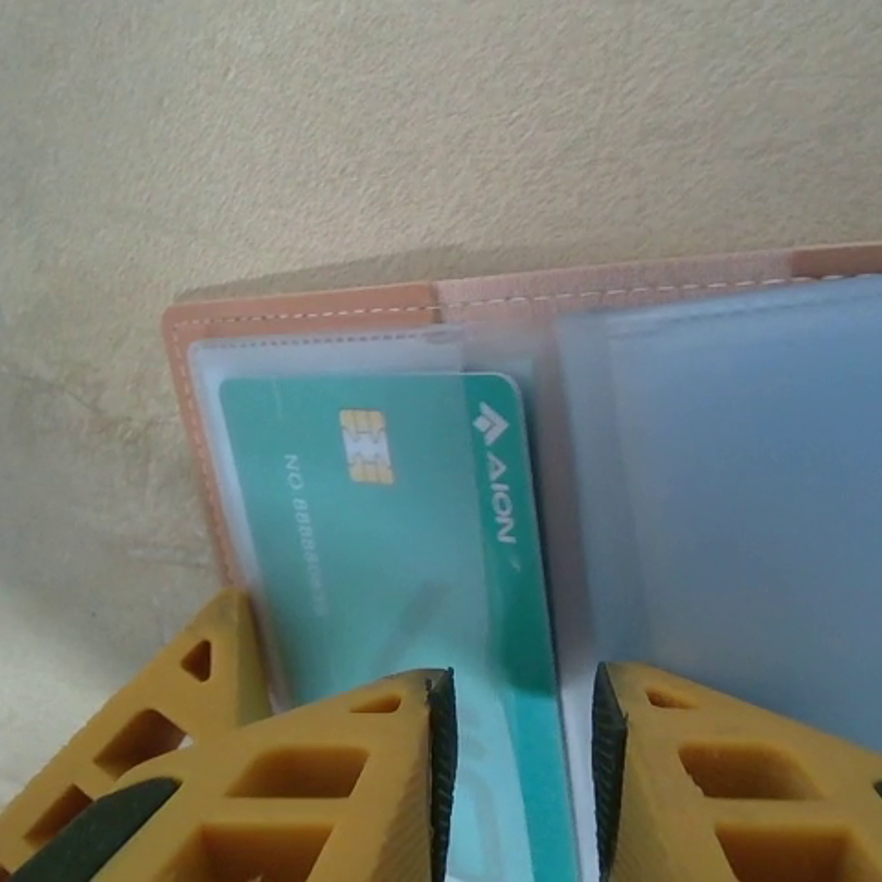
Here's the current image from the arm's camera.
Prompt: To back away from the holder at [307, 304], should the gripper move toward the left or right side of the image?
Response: right

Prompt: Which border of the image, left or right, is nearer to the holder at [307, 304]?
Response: left

